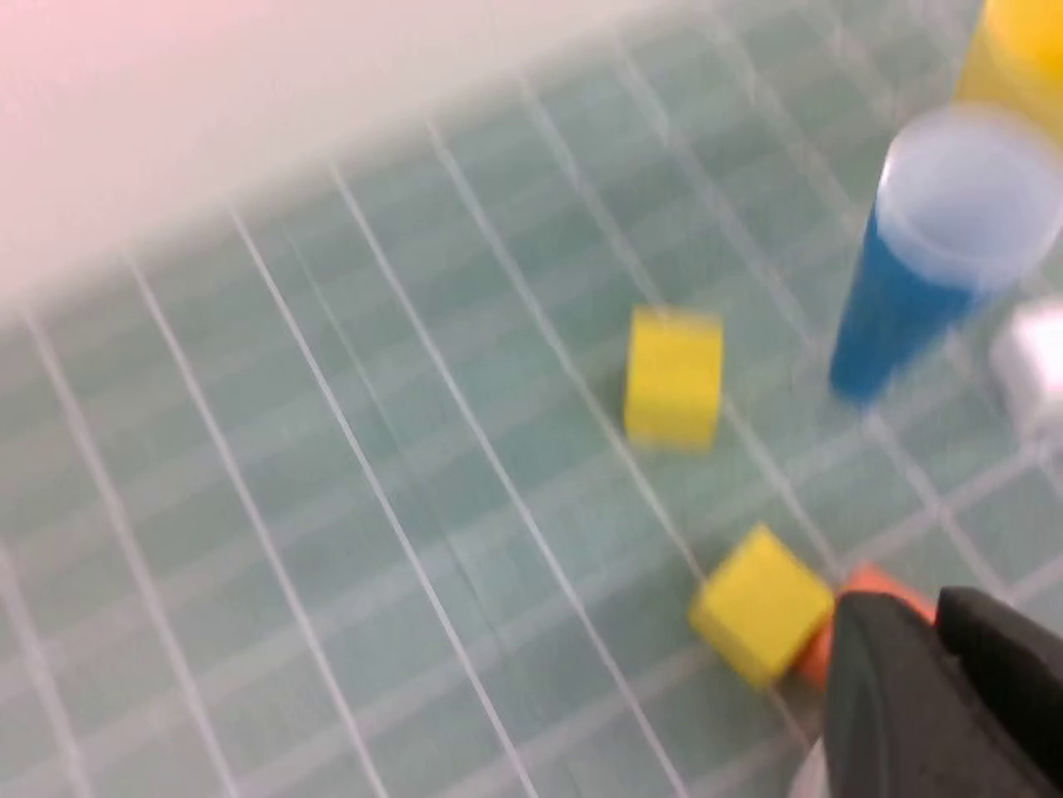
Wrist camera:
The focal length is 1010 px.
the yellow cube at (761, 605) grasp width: 5 centimeters
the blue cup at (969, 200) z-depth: 36 centimeters
